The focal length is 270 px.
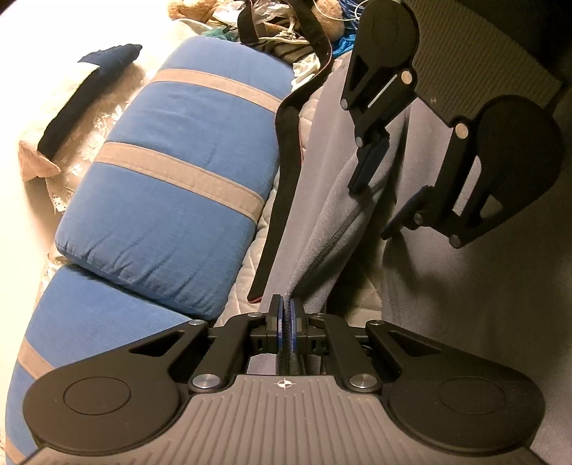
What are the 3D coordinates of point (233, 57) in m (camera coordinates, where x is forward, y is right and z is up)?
(0.484, -0.114, 0.412)

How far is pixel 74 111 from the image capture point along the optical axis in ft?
1.277

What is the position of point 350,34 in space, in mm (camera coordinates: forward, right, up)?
(459, 149, 470)

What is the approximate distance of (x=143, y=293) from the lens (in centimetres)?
36.4

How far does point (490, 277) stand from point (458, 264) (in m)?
0.023

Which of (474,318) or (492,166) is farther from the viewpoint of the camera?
(474,318)

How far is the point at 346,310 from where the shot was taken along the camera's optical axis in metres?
0.219

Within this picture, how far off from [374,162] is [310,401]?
0.149m

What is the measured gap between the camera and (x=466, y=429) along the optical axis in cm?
3.6

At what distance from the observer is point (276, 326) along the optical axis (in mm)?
107

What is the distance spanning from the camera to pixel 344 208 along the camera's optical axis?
181mm

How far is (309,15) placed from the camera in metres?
0.459

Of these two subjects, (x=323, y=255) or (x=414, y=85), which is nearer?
(x=414, y=85)

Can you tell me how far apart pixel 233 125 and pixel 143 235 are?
245mm

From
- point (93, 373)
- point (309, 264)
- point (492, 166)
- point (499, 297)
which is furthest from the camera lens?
point (309, 264)

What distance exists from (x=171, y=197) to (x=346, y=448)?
0.403 m

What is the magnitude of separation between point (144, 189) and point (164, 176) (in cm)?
3.7

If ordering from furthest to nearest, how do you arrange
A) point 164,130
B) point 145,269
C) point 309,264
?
point 164,130, point 145,269, point 309,264

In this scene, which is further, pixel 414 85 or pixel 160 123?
pixel 160 123

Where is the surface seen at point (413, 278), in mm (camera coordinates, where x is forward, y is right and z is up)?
(163, 85, -24)

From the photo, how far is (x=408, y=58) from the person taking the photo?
3.72 inches

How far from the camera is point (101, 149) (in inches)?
15.09

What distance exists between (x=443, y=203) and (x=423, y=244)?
53 millimetres
